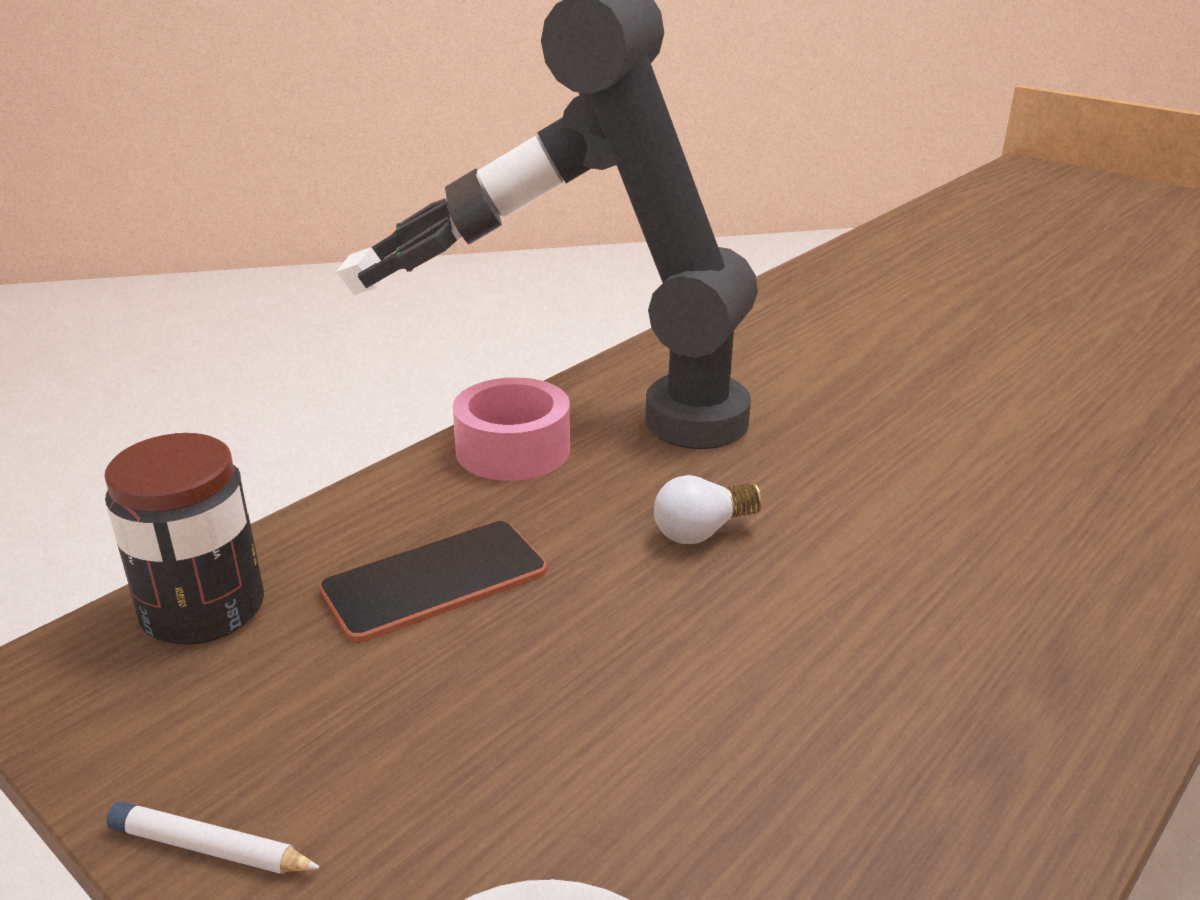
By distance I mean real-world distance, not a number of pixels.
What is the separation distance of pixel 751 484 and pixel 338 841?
41.8 centimetres

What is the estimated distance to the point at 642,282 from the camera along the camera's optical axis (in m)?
3.022

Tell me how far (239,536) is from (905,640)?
18.47 inches

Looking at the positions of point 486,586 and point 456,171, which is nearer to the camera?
point 486,586

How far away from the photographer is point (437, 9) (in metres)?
2.852

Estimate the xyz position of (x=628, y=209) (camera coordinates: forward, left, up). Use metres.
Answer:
(3.241, -0.086, 0.728)

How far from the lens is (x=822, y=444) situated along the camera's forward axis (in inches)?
38.92

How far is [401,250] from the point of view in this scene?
41.89 inches

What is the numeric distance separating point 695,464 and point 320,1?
7.620 feet

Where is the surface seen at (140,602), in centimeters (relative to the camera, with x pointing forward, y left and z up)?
(73.3, 31.4, -10.4)

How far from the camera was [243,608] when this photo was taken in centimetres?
75.4

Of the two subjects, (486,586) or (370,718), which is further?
(486,586)

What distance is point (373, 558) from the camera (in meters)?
0.836

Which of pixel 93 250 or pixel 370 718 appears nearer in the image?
pixel 370 718

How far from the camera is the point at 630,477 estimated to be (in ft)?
3.079

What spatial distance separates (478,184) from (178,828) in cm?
67.5

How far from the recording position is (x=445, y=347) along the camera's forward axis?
2653mm

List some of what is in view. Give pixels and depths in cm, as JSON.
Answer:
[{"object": "cube", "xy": [356, 267], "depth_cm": 107.8}, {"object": "jar", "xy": [184, 537], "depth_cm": 69.9}]
